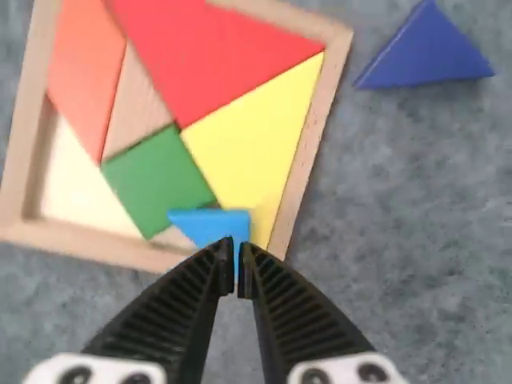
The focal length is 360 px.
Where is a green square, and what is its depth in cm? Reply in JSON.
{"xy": [155, 178], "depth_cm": 14.8}
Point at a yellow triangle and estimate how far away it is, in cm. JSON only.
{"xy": [242, 146], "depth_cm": 15.1}
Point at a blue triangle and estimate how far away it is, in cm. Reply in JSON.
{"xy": [429, 51], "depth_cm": 15.2}
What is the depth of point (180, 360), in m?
0.08
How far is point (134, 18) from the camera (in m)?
0.14
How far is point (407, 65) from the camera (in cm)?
15.2
